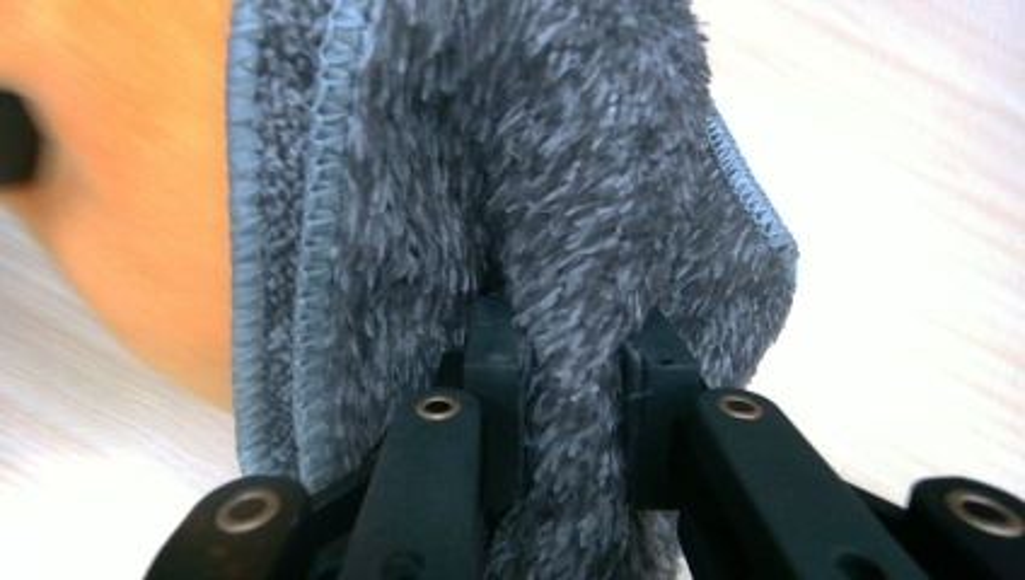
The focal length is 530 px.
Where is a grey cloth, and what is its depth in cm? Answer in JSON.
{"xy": [467, 138], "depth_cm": 8.4}
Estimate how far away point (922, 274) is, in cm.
21.5
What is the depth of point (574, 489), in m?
0.078
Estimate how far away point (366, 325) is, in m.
0.084
